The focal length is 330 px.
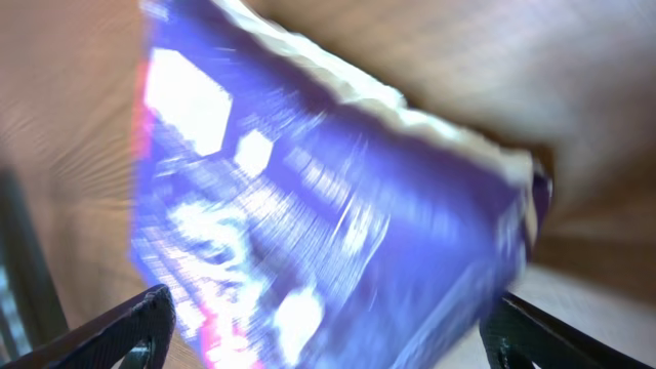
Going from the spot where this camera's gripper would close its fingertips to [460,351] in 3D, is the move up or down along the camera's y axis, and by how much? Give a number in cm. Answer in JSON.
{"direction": "down", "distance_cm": 3.0}

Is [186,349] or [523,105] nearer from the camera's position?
[523,105]

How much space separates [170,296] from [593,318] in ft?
0.415

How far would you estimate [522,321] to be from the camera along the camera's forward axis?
0.245ft

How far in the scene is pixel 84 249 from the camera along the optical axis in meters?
0.371

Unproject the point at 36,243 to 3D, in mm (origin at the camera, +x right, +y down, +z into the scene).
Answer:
(-426, 90, 486)

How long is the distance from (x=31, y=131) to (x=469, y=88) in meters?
0.482

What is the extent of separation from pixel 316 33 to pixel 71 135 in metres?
0.301

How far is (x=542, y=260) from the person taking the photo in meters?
0.104

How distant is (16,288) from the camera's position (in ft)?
1.506

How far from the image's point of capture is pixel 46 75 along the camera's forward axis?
31.6cm

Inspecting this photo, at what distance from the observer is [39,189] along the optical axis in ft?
1.382

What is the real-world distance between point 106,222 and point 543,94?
0.354m

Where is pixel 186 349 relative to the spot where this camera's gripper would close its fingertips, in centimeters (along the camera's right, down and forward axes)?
(-11.5, 10.3, 17.9)

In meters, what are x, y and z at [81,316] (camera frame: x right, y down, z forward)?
(-0.328, 0.180, 0.444)

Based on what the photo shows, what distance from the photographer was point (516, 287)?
11.1cm

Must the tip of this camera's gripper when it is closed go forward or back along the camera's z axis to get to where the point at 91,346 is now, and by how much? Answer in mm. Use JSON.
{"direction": "back", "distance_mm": 31}

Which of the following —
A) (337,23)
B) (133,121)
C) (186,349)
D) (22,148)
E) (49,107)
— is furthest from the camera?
(22,148)

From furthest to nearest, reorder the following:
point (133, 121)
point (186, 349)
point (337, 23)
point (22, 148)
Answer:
point (22, 148)
point (186, 349)
point (133, 121)
point (337, 23)

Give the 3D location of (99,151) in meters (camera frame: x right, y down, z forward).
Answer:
(-0.194, -0.027, 0.284)

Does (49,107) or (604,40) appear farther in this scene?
(49,107)

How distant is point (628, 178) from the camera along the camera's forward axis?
0.088m

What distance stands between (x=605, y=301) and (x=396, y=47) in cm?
10.2

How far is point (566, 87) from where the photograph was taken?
9.1cm

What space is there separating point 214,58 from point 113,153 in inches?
8.09

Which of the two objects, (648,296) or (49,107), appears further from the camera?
(49,107)

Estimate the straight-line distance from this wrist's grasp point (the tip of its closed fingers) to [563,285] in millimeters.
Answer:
75
